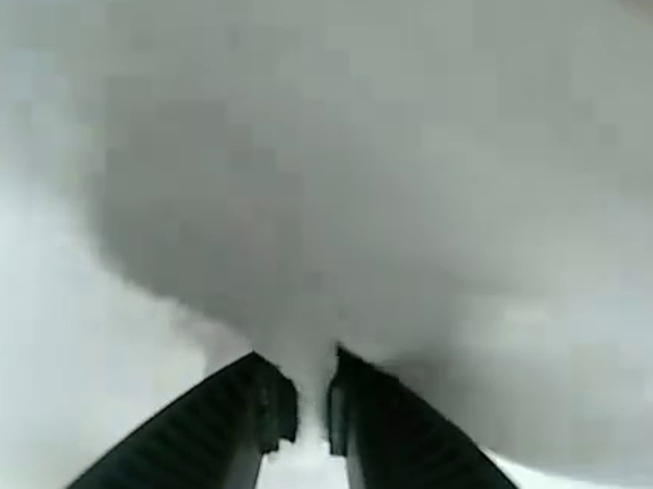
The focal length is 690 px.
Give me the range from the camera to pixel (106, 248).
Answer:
5.1 inches
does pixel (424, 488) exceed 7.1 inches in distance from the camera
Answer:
nope
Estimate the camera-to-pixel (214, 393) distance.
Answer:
4.6 inches
